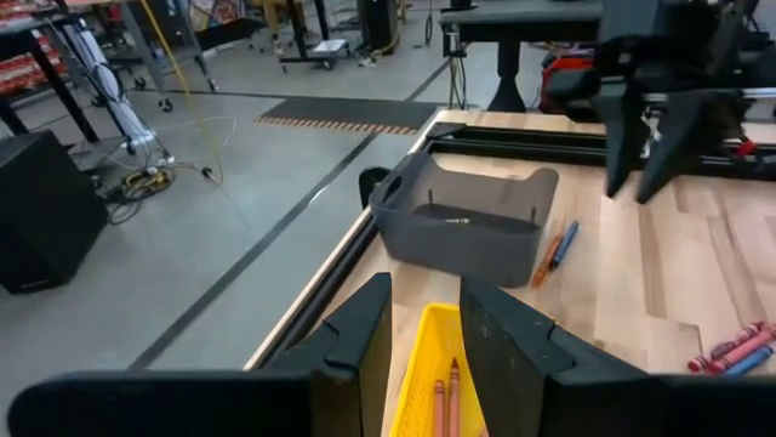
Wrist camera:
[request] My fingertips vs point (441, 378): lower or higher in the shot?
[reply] higher
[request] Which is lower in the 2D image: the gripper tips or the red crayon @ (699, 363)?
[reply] the red crayon @ (699, 363)
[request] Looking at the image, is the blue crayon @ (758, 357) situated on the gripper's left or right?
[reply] right
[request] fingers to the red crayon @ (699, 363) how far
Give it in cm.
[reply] 35.1
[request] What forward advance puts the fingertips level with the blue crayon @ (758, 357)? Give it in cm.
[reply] 17.5
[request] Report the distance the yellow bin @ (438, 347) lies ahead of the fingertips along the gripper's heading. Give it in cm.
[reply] 20.6
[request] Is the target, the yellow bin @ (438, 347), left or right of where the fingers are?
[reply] right
